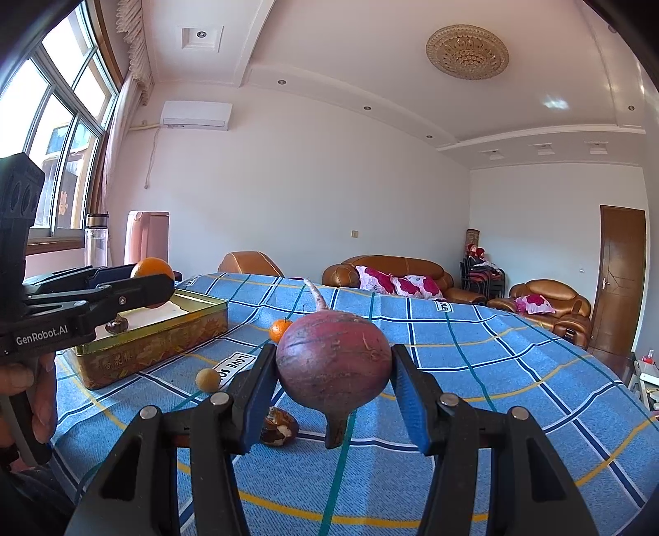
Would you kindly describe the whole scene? A black gripper holds a round, purplish-red object with a thin root-like tip over a blue plaid cloth, where a few small round items and a rectangular box also sit. On the left, a hand holds another black gripper with an orange fruit near its jaws. Behind them is a high-ceilinged room with brown leather seating, a wall-mounted air conditioner and a wooden door.
Does the gap between the lens and pixel column 322, row 451 exceed 0.3 m? (yes/no) No
Ranking pixel column 498, row 271 and pixel column 358, row 292 by distance from the camera, which comes out farther? Pixel column 498, row 271
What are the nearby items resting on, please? A blue plaid cloth
How far apart are pixel column 427, row 290 and the point at column 280, row 429 in real space, point to point? 2.99 m
What's the z-distance of the point at column 280, row 429 from the camera? 0.17 m
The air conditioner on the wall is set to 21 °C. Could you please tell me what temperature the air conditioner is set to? The air conditioner is set to 21 °C.
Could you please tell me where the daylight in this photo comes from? The daylight comes in through the large window on the left.
